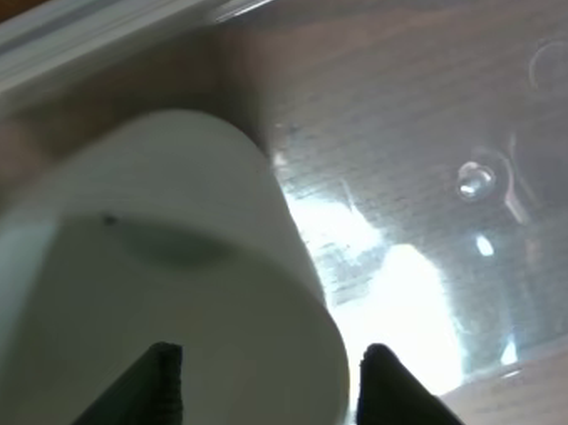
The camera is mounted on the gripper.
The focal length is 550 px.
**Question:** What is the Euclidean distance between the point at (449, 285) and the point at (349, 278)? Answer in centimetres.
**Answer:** 3.6

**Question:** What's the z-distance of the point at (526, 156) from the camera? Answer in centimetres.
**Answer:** 17.7

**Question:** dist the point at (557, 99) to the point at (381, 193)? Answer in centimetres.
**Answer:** 6.2

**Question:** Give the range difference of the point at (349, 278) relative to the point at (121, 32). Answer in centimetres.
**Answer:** 3.9

